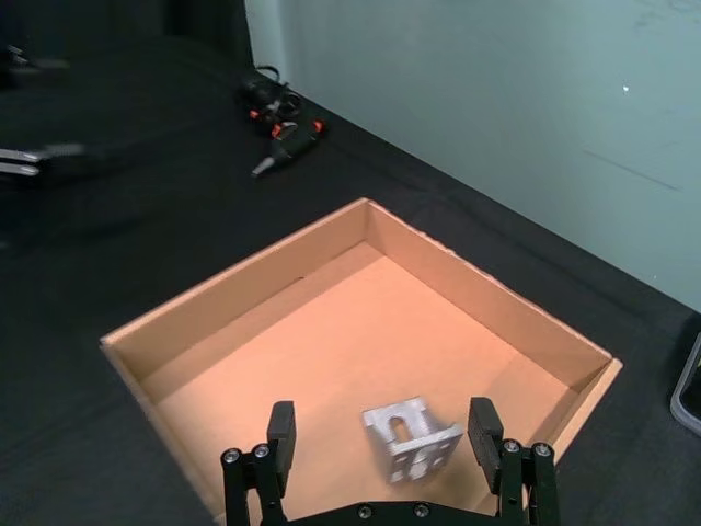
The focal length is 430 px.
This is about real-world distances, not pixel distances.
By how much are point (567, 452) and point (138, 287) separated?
0.972ft

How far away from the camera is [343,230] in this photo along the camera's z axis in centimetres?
32.8

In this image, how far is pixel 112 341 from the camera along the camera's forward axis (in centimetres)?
22.8

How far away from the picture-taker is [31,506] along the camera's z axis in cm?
20.6

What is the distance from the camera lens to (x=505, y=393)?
26.1 centimetres

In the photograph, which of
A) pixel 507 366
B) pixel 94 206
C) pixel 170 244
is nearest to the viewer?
pixel 507 366

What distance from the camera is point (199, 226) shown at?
1.183ft

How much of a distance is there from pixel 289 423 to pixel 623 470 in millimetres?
199

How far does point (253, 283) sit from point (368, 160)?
0.22 meters

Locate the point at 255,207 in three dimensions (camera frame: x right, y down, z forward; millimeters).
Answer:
(-83, -50, 383)

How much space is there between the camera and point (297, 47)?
0.95m

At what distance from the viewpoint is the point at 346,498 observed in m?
0.21

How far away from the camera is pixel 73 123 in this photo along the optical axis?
1.545 ft

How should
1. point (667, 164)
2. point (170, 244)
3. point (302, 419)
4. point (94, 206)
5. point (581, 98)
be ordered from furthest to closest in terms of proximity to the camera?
point (581, 98)
point (667, 164)
point (94, 206)
point (170, 244)
point (302, 419)

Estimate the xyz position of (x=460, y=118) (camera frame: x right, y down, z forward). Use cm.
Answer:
(18.4, -24.1, 71.5)

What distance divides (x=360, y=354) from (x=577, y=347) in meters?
0.13

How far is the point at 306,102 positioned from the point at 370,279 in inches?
12.27

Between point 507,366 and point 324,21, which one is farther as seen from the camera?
point 324,21

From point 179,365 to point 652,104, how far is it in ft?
1.89

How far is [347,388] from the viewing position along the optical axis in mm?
257

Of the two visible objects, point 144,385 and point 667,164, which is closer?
point 144,385

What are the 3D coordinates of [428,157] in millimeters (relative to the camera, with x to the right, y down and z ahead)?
(148, -200, 808)

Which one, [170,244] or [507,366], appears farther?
[170,244]
